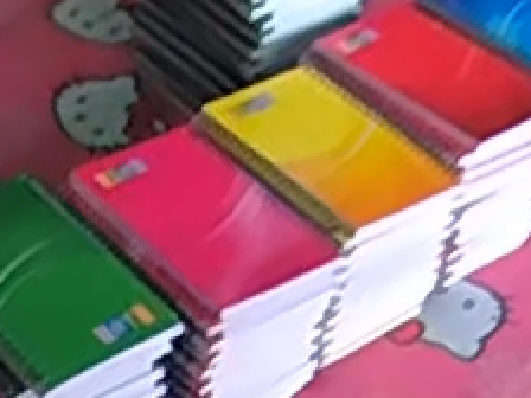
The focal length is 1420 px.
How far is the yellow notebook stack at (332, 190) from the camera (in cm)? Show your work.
Endpoints: (284, 70), (412, 319)
Physical span: about 16.1 cm
Span in the image = sqrt((412 - 284)^2 + (319 - 70)^2) = 280 px
Depth = focal length * physical span / span in the image = 1420 * 16.1 / 280 = 81.7 cm
